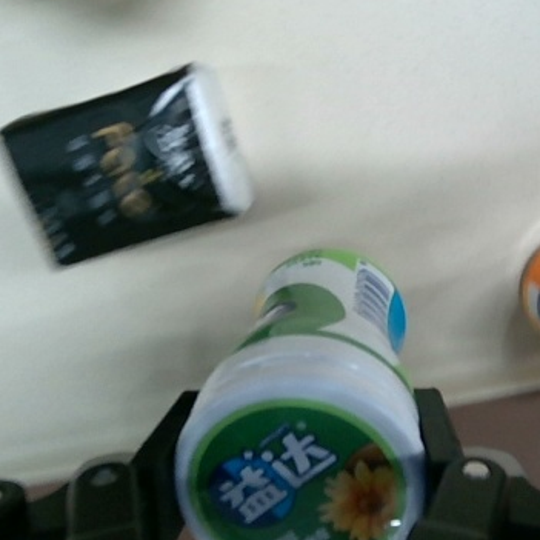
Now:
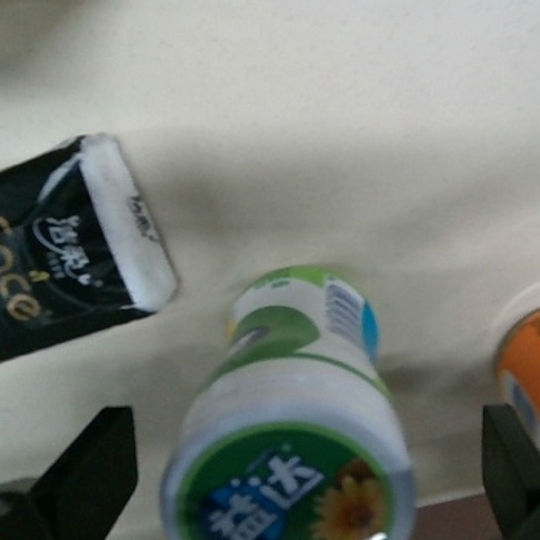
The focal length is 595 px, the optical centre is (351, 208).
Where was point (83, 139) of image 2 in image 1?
[189, 66]
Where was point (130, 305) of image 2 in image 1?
[218, 208]
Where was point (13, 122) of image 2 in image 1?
[126, 55]
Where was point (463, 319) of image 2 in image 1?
[495, 239]
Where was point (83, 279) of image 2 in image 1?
[182, 183]
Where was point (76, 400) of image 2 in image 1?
[161, 299]
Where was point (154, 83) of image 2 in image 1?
[244, 26]
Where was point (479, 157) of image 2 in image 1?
[513, 97]
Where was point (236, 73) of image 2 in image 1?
[312, 19]
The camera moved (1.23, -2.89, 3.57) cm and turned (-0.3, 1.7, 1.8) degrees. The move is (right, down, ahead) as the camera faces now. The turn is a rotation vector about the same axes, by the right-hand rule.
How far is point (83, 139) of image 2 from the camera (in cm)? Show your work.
Match in image 1: (189, 66)
Lens distortion: small
Corrected for the turn = (189, 66) rotated by (0.3, -1.7, -1.8) degrees = (165, 67)
Disparity in x = 165 - 83 = 82 px
Pixels from centre = 165 - 351 = -186 px
Depth = (focal length * move right - pixels from centre * move ahead) / disparity = (595 * 1.23 - (-186) * 3.57) / 82 = (731.85 - (-664.02)) / 82 = 1395.87 / 82 = 17.0 cm
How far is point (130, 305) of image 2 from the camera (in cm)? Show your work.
Match in image 1: (218, 208)
Lens distortion: small
Corrected for the turn = (218, 208) rotated by (0.3, -1.7, -1.8) degrees = (199, 209)
Disparity in y = 209 - 305 = -96 px
Pixels from centre = 209 - 208 = 1 px
Depth = (focal length * move down - pixels from centre * move ahead) / disparity = (595 * (-2.89) - 1 * 3.57) / (-96) = (-1719.55 - 3.57) / (-96) = -1723.12 / (-96) = 17.9 cm
